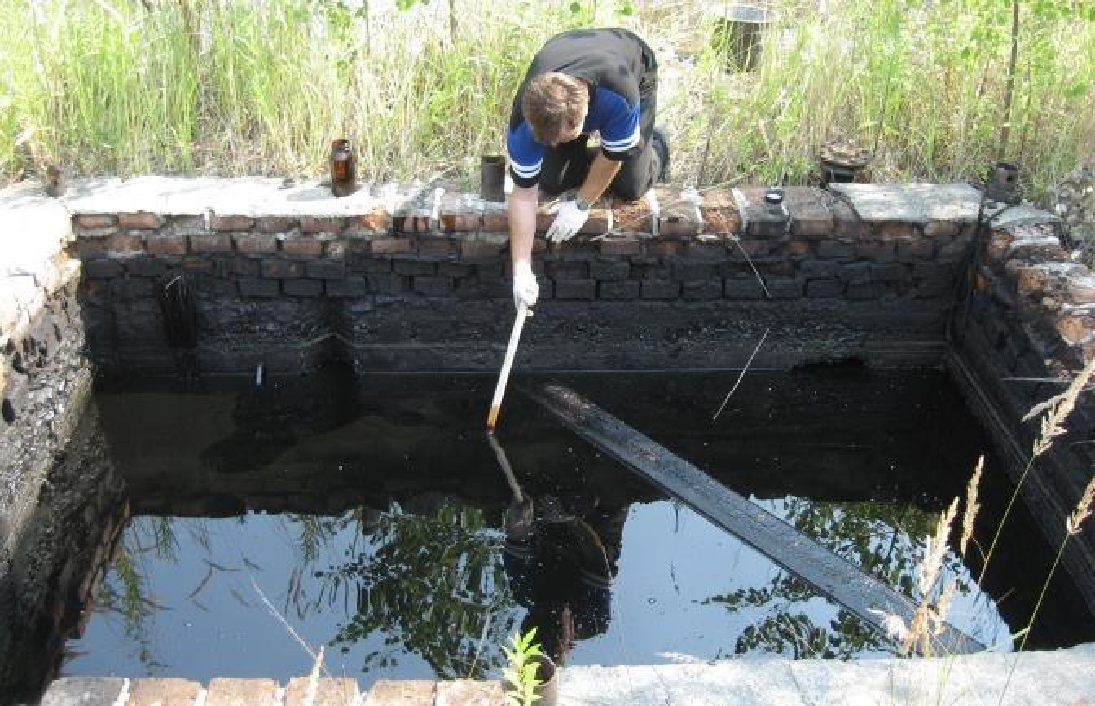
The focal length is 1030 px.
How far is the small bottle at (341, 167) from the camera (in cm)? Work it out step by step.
Edge pixels: (342, 138), (344, 196)
Actual size ~ 23.3 cm
Size in pixels = sqrt((344 - 342)**2 + (196 - 138)**2) = 58 px
Distance = focal length * actual size / size in pixels = 1030 * 23.3 / 58 = 413.8 cm
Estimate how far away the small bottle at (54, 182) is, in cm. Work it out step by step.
Edge pixels: (53, 163), (56, 197)
Actual size ~ 13.7 cm
Size in pixels = sqrt((56 - 53)**2 + (197 - 163)**2) = 34 px
Distance = focal length * actual size / size in pixels = 1030 * 13.7 / 34 = 415.0 cm
